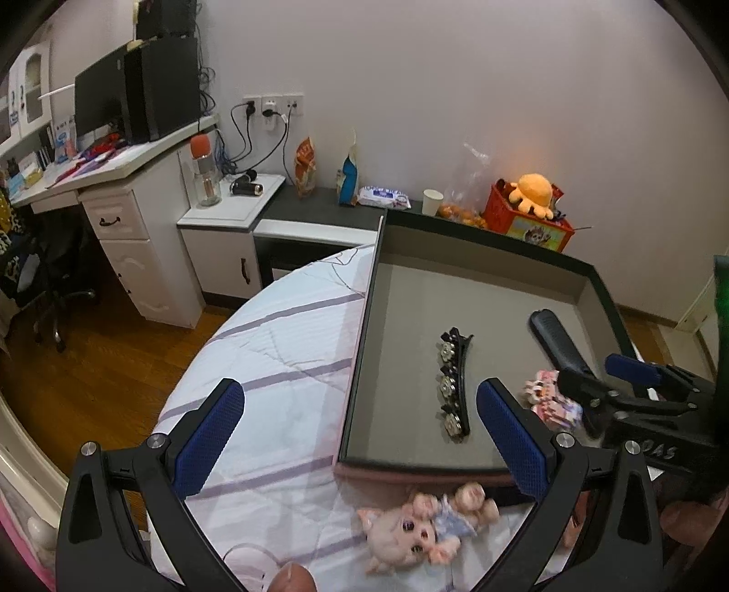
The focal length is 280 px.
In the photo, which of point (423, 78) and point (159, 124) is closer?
point (159, 124)

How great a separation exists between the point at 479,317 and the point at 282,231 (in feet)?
2.422

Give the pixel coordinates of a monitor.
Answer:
[105, 105]

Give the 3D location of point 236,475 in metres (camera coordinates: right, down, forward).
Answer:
(-0.081, 0.117, 0.147)

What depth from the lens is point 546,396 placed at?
7.15 inches

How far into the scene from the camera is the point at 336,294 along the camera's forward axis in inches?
10.51

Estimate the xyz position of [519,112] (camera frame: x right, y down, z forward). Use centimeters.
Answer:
(60.0, -69.5, 73.9)

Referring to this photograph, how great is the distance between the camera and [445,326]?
25.0 cm

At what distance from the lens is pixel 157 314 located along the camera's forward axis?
0.984 metres

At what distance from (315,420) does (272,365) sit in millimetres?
55

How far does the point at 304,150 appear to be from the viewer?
2.916 ft

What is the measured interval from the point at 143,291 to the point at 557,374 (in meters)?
1.225

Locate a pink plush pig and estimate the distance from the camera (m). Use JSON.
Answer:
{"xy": [419, 528], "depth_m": 0.113}

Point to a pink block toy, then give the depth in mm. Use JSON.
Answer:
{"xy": [551, 401], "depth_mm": 177}

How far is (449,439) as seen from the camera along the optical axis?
17.9cm

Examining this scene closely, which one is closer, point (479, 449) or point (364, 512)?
point (364, 512)

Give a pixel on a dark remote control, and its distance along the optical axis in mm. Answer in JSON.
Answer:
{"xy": [556, 337], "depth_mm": 236}

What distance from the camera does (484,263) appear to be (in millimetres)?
290

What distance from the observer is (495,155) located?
2.916 feet

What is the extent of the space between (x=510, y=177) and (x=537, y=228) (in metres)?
0.254

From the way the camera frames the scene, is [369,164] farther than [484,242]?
Yes

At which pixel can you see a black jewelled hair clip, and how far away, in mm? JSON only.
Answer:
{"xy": [454, 383], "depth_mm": 196}
